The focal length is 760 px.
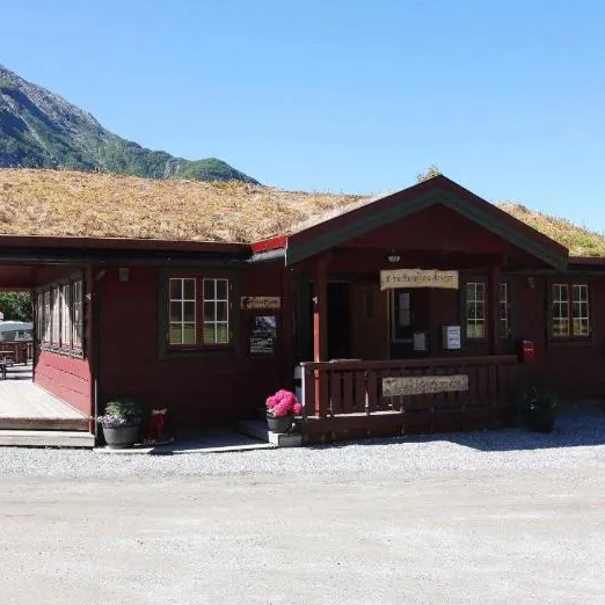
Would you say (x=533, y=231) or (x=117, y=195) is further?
(x=117, y=195)

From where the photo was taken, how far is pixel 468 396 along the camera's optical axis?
11979mm

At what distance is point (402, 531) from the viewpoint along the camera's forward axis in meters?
6.39

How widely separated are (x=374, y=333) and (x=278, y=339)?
8.09ft

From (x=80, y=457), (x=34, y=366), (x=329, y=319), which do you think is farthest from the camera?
(x=34, y=366)

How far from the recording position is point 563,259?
12047 mm

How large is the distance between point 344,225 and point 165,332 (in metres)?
3.15

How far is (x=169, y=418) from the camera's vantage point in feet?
37.8

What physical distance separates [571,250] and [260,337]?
22.6 ft

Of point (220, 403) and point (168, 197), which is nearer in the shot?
point (220, 403)

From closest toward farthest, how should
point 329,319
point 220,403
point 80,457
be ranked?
point 80,457 → point 220,403 → point 329,319

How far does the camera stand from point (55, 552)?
5.80m

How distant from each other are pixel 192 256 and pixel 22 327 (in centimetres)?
2719

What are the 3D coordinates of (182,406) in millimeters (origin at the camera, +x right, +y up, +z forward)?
(-1815, -1570, 11575)

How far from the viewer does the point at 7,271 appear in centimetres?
1565

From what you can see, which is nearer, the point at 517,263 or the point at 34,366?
the point at 517,263

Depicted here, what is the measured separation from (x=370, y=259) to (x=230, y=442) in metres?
4.07

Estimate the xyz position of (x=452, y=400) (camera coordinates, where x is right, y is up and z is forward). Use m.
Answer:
(2.35, -1.53, 11.87)

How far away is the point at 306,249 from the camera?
10.4 m

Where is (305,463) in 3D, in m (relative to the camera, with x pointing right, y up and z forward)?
(0.04, -2.01, 9.55)

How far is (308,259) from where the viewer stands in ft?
35.5

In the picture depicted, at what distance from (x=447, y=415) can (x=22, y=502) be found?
21.2 ft

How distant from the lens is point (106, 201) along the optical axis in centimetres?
1405
